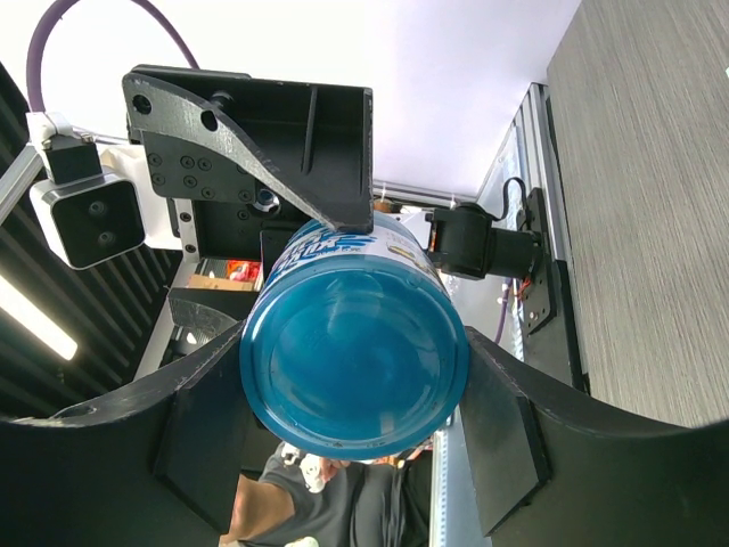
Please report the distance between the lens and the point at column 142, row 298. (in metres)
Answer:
3.589 metres
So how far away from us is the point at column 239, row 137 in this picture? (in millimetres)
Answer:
162 millimetres
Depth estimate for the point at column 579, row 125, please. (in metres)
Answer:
0.533 metres
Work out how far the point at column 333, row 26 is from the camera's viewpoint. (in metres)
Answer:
0.674 metres
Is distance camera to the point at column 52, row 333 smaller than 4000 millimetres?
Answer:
yes
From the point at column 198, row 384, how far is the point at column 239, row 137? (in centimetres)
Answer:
10.5 centimetres
